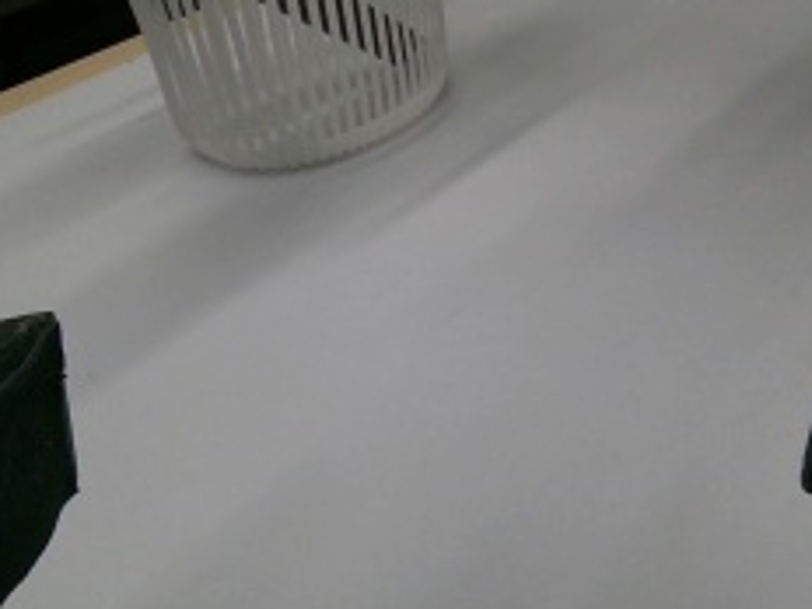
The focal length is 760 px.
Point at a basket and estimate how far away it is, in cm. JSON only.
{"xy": [281, 33], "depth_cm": 27.6}
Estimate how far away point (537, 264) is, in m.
0.248
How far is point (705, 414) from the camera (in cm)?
19.2
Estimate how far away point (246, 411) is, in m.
0.213
